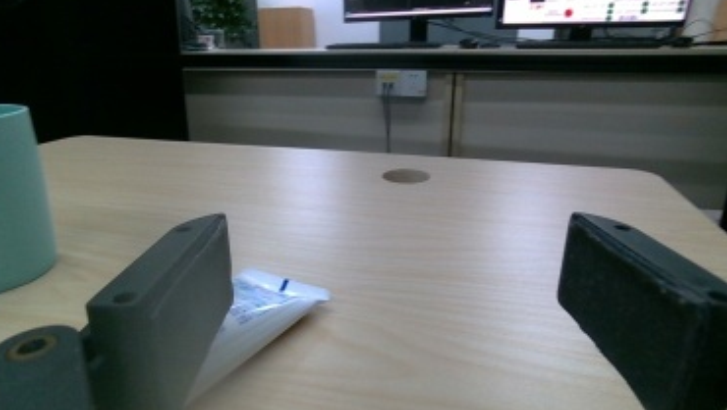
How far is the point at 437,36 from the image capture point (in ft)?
6.060

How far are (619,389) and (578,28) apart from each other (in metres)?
1.653

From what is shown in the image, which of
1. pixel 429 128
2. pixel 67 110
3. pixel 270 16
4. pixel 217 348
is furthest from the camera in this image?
pixel 270 16

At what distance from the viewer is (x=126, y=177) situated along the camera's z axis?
0.460 metres

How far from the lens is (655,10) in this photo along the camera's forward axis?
141.2 centimetres

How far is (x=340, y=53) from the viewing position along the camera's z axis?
1414 millimetres

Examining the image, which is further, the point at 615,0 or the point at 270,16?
the point at 270,16

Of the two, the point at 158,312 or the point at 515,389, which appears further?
the point at 515,389

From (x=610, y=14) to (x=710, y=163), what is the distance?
1.976ft

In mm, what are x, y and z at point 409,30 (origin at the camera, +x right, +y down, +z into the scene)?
(198, -748, 1832)

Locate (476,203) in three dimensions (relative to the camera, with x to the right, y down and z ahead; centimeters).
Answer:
(9.9, -0.2, 37.5)

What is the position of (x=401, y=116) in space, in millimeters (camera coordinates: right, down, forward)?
(133, -308, 1493)

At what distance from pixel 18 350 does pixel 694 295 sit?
0.323 ft

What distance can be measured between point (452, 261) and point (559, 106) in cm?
121.1

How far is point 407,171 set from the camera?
467 mm

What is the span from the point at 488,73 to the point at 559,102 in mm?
231

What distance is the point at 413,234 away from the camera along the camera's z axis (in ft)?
1.042

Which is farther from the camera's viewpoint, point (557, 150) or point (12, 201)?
point (557, 150)

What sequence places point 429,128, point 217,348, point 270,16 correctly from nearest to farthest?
point 217,348 → point 429,128 → point 270,16

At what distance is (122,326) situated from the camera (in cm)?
6.3

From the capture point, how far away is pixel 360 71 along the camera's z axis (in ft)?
4.804

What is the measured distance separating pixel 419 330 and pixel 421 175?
0.257 meters

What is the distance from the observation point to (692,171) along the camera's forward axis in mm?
1253
